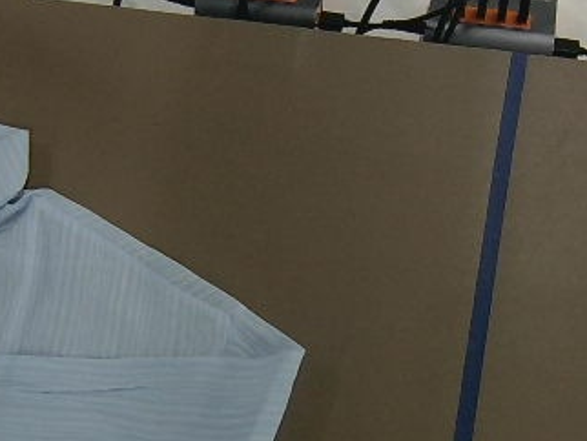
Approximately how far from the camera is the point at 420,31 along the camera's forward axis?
0.635m

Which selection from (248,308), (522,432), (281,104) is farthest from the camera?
(281,104)

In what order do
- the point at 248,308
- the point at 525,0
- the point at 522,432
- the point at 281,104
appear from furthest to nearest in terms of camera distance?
the point at 525,0 > the point at 281,104 > the point at 248,308 > the point at 522,432

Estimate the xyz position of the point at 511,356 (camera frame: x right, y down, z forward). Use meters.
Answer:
(0.121, 0.075, 0.460)

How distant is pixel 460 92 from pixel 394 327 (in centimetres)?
15.4

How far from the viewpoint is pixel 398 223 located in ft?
1.627

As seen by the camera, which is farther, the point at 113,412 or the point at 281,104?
the point at 281,104

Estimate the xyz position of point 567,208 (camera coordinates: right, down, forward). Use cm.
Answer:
(16.0, -0.7, 48.8)

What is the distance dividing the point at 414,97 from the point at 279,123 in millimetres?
85

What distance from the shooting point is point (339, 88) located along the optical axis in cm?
53.2

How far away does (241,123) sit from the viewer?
53.0cm

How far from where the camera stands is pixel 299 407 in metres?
0.462

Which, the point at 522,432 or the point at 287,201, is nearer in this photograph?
the point at 522,432

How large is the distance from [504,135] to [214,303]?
0.657ft

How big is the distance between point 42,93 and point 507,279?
313 millimetres

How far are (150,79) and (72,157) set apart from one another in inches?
2.76

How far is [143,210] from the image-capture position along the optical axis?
51.6cm

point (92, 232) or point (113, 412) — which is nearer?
point (113, 412)

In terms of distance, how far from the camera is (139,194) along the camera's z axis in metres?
0.520

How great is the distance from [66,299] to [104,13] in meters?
0.194

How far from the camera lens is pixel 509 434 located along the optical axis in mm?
445

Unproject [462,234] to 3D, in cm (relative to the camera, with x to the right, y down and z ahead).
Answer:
(9.8, 0.8, 48.9)

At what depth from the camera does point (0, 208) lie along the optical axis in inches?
20.31
